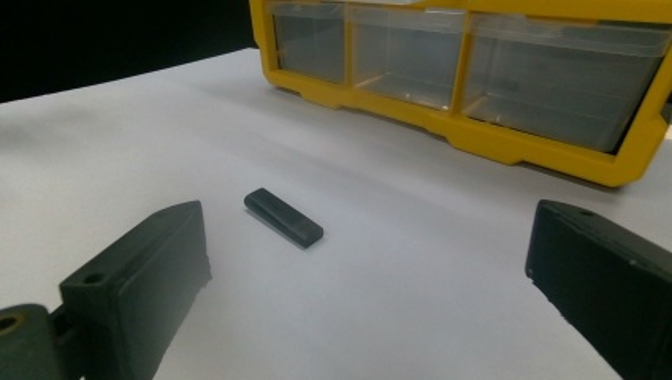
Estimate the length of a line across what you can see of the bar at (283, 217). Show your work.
Physical size: about 1.7 cm
Opposite edges: (276, 227), (291, 206)
Size in pixels = sqrt((291 - 276)^2 + (227 - 206)^2) = 26 px
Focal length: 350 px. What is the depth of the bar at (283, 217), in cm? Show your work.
Depth = focal length * physical size / size in pixels = 350 * 1.7 / 26 = 22.9 cm
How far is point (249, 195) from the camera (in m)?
0.23
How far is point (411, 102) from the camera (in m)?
0.33
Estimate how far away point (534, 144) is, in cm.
25.3
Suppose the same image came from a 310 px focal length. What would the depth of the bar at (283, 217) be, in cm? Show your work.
Depth = focal length * physical size / size in pixels = 310 * 1.7 / 26 = 20.3 cm
